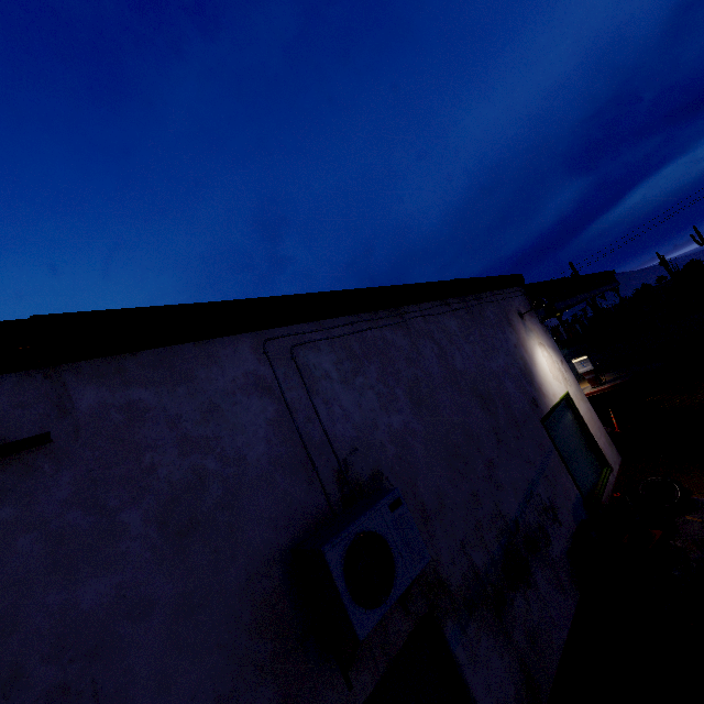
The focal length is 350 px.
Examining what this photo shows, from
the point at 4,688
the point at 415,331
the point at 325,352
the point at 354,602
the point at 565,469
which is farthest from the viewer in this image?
the point at 565,469

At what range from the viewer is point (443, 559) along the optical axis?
10.3 ft

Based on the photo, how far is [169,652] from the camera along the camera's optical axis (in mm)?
1774

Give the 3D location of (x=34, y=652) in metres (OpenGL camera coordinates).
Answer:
(-1.36, -1.29, -1.51)

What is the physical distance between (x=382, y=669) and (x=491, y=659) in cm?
124

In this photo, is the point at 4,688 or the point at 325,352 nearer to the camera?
the point at 4,688

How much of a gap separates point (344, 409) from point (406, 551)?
120 centimetres

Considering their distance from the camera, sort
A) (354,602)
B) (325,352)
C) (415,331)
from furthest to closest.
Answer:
(415,331) > (325,352) > (354,602)

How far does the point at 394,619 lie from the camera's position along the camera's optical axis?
260 cm

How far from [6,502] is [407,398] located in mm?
3042

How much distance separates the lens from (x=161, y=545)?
1932mm

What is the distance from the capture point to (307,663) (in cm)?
213

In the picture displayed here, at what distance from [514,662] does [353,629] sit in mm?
2217

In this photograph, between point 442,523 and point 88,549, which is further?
point 442,523

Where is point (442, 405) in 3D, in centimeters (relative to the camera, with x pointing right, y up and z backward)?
(105, -62, -407)

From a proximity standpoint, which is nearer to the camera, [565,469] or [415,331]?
[415,331]

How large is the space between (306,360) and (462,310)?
3.19m

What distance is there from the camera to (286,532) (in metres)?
2.38

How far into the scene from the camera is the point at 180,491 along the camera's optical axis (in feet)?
6.87

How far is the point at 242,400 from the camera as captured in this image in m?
2.57

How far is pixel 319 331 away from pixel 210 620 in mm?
2232

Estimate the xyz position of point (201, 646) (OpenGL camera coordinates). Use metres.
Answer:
(-0.79, -1.56, -1.86)

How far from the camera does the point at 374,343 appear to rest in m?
3.77
